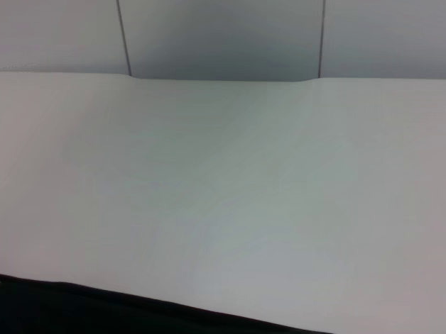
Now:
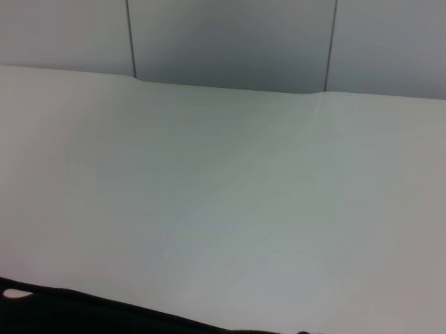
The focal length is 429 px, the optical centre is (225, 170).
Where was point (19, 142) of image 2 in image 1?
[17, 144]
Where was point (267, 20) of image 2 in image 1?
[257, 10]
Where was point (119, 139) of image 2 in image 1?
[115, 136]
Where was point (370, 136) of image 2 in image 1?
[364, 120]
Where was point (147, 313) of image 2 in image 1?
[144, 302]
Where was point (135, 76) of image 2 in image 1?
[130, 74]
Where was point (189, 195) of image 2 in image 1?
[185, 186]
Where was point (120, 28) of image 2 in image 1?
[112, 26]
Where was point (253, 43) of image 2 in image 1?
[245, 34]
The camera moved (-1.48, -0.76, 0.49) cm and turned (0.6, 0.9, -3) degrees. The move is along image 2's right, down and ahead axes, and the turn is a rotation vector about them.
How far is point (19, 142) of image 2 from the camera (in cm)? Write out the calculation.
Match in image 1: (17, 144)
Lens distortion: small
Without the rotation = (17, 144) rotated by (-0.6, -0.9, 3) degrees = (10, 137)
Parallax in x = 10 - 19 = -9 px, too small to triangulate
Depth by eye ≈ 62.6 cm
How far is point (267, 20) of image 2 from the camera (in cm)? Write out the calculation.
Match in image 1: (257, 10)
Lens distortion: small
Without the rotation = (257, 10) rotated by (-0.6, -0.9, 3) degrees = (258, 17)
Parallax in x = 258 - 267 = -9 px, too small to triangulate
Depth by eye ≈ 77.4 cm
